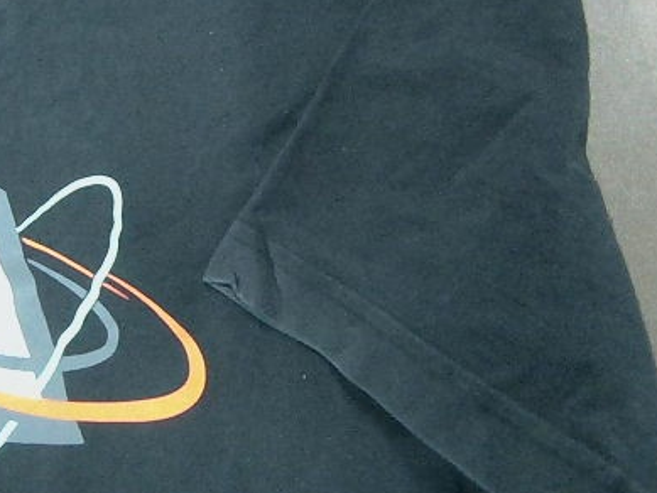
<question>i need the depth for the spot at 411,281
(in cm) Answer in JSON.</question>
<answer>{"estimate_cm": 24.9}</answer>
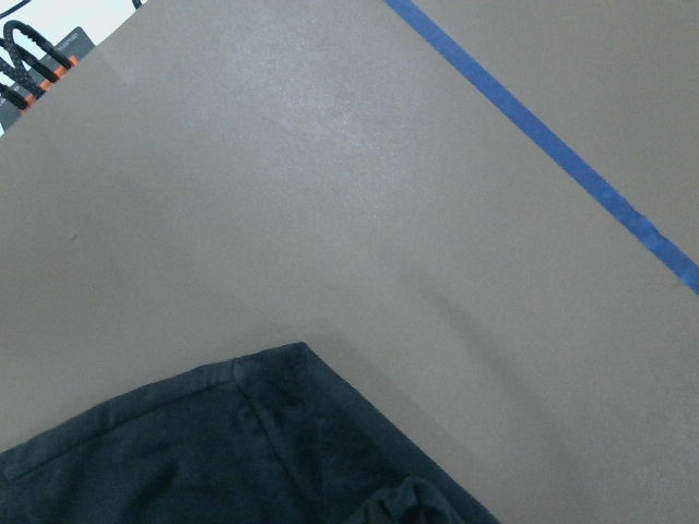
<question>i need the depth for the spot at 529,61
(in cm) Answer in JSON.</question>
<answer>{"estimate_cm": 25.8}</answer>
